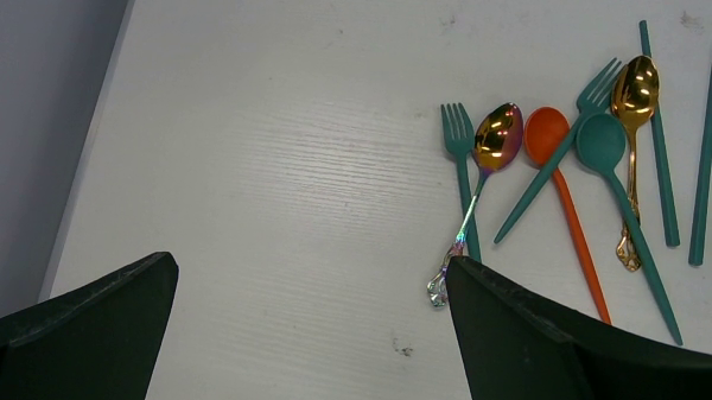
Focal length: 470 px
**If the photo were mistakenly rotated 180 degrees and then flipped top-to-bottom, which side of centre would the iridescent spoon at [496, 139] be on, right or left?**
left

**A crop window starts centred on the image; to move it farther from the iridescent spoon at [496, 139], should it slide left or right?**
left

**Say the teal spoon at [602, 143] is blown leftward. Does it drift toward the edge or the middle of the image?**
the middle

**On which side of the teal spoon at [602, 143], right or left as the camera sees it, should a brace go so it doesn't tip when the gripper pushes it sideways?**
right

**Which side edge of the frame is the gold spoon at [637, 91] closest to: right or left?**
right

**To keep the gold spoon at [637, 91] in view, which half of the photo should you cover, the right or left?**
left

